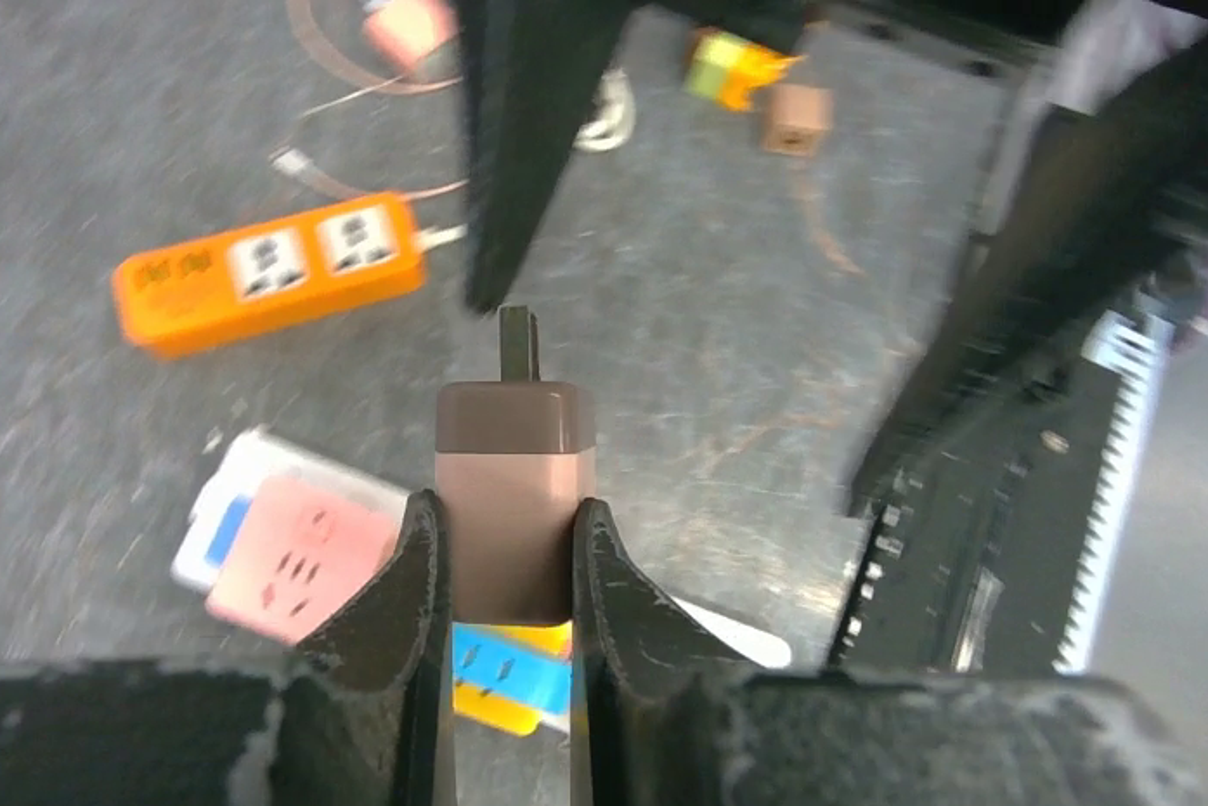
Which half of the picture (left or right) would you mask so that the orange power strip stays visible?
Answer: right
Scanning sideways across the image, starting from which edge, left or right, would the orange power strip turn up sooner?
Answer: left
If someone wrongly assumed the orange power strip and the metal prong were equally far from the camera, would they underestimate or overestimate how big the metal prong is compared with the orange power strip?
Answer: overestimate
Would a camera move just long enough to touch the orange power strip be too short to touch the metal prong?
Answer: no
